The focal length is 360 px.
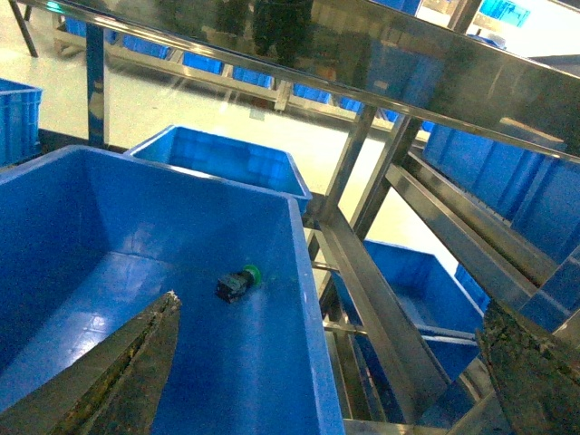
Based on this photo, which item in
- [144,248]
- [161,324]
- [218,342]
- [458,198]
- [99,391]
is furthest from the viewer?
[458,198]

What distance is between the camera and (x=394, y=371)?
0.559 metres

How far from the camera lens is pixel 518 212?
0.671m

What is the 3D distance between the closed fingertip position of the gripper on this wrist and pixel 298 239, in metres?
0.361

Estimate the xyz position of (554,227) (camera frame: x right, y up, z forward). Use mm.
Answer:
(430, -5, 599)

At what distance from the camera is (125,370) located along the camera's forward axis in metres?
0.074

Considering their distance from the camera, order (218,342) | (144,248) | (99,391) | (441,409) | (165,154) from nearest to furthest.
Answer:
(99,391), (441,409), (218,342), (144,248), (165,154)

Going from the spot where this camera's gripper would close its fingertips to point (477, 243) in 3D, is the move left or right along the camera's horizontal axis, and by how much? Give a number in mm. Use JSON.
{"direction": "right", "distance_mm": 284}

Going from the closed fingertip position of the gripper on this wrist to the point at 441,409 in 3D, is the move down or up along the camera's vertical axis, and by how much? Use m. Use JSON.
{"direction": "down", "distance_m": 0.196}

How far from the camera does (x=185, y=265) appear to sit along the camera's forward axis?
62.5cm

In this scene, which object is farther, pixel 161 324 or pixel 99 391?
pixel 161 324

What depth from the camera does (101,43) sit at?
2.650 ft

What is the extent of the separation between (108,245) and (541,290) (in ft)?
1.988

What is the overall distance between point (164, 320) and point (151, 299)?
0.490 meters

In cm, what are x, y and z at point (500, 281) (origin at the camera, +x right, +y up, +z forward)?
(29.5, -8.3, 52.0)

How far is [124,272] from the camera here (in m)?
0.571

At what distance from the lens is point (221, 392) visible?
1.389 ft

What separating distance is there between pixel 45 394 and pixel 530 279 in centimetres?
58.8

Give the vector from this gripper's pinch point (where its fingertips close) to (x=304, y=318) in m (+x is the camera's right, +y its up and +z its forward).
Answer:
(-0.002, -0.060, 0.215)

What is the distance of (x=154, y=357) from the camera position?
85 mm

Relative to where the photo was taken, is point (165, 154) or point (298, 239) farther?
point (165, 154)

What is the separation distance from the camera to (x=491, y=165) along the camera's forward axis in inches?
31.01

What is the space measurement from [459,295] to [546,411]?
1.269m

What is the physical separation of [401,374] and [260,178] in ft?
2.111

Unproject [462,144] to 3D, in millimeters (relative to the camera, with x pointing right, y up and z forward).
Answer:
(418, 201, 906)

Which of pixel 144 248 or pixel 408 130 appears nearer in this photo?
pixel 144 248

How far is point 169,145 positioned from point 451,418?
80.4 cm
